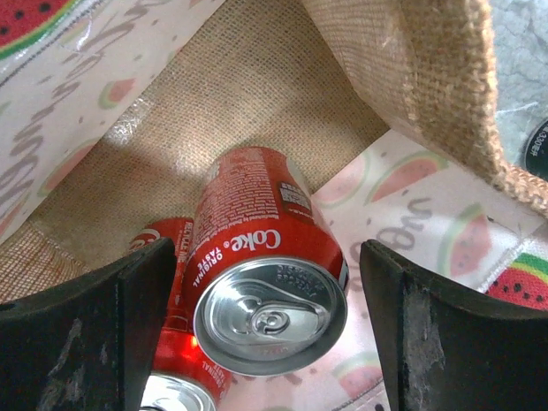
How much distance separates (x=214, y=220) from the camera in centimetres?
13.0

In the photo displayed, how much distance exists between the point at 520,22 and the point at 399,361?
210 mm

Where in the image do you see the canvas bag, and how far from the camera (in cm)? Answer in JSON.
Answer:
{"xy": [230, 91], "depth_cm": 19.2}

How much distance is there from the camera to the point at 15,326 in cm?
6.2

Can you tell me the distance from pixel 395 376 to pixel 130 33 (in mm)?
140

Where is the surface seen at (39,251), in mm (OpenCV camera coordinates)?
(-131, 26, 195)

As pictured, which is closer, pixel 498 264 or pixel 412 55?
pixel 412 55

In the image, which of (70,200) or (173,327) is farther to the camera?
(70,200)

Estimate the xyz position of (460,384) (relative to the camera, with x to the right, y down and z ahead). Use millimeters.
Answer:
(37, 36, 68)

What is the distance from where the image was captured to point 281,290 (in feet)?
0.376

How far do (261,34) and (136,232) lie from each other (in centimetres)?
14.0

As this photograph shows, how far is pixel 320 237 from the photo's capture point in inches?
4.75

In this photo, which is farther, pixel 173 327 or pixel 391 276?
pixel 173 327

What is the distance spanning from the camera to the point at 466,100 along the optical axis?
6.1 cm

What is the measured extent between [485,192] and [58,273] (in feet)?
0.705

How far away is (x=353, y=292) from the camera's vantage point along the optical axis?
6.54 inches

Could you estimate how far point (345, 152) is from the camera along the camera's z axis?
216 mm

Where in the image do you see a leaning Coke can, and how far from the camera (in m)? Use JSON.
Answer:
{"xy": [257, 249], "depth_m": 0.112}

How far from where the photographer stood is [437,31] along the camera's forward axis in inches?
2.42
